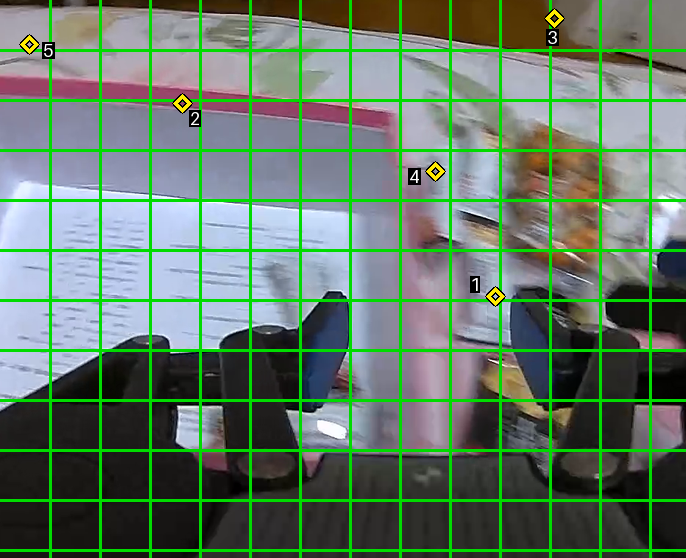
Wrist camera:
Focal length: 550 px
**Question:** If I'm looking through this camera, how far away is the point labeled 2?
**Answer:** 30.8 cm, roughly.

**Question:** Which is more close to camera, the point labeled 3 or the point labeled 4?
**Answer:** The nearer one is the point labeled 4.

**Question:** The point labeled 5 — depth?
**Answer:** 45.2 cm or so.

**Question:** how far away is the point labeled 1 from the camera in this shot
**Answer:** The camera is 36.1 cm from the point labeled 1.

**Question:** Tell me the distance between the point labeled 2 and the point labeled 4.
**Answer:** My estimate is 21.5 cm.

